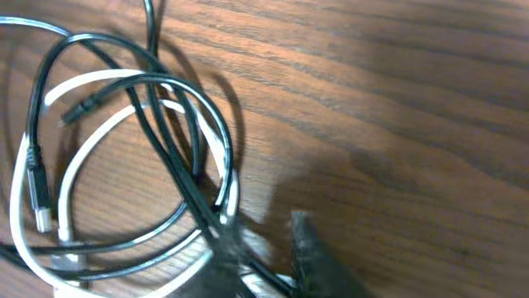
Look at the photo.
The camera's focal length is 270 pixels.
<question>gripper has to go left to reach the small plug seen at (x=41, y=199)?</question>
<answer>Yes</answer>
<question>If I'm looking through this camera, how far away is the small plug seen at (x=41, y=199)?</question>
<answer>Measured from the camera, the small plug seen at (x=41, y=199) is 14.0 cm away.</answer>
